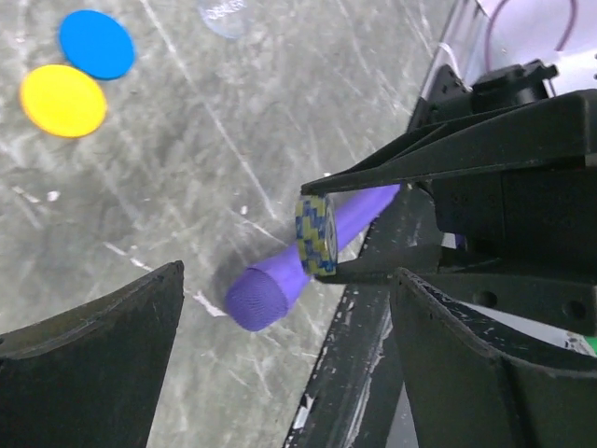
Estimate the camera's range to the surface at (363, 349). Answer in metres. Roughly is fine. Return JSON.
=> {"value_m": 0.41}
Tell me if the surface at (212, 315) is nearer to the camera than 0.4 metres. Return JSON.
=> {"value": true}
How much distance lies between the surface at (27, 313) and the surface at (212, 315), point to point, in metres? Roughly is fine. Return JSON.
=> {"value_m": 0.12}
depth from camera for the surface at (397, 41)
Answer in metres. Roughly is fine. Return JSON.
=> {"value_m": 0.52}
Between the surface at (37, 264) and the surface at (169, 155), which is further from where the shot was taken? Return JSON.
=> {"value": "surface at (169, 155)"}
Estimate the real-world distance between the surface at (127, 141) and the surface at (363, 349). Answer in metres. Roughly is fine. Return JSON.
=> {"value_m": 0.29}
